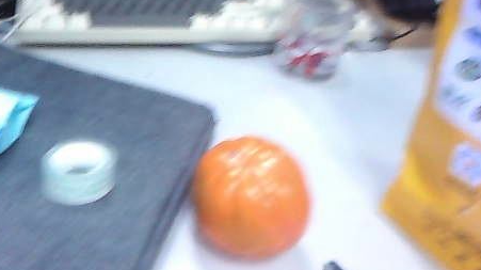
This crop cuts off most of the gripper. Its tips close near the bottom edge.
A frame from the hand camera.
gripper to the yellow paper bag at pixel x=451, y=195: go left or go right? Right, judging by the image.
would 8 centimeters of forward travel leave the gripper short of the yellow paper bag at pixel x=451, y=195 yes
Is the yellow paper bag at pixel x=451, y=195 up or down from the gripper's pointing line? You'd move down.
